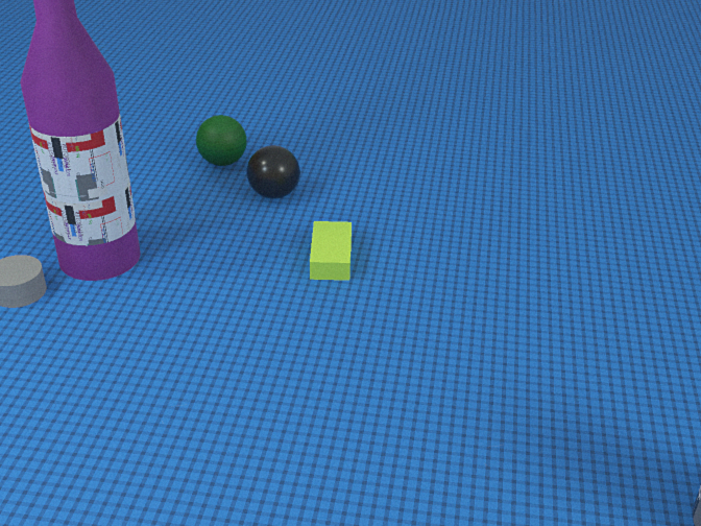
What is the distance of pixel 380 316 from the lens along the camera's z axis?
80.3 centimetres

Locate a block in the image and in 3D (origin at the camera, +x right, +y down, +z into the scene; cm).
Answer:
(331, 250), at (-1.8, -1.1, 85.0)

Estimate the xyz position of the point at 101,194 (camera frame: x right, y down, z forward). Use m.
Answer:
(-0.219, -0.060, 0.792)

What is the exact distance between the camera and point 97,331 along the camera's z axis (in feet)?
2.56

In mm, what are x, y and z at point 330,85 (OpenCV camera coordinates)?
(-27, -239, 1202)

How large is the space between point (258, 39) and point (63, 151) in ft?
2.05

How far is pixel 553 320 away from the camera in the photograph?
2.629 feet

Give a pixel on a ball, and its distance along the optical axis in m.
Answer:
(221, 140), 0.980 m

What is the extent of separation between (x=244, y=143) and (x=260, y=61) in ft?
0.99

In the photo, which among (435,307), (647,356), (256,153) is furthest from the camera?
(256,153)

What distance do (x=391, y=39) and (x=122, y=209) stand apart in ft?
2.15

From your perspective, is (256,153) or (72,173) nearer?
(72,173)

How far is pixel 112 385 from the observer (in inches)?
28.58

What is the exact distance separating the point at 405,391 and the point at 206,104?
0.57 m

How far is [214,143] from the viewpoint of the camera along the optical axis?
0.98m

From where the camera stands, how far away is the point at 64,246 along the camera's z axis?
824 mm

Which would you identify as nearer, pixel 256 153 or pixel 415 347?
pixel 415 347

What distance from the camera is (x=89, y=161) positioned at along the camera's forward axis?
2.525ft

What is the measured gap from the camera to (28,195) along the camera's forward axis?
959mm
